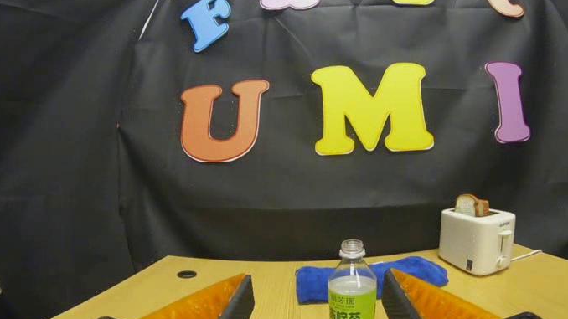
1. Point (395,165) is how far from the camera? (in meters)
0.621
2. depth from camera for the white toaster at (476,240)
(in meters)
0.415
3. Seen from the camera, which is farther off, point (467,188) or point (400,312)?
point (467,188)
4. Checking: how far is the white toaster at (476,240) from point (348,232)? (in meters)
0.319
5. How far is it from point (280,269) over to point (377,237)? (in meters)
0.266
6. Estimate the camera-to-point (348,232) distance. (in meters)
0.637
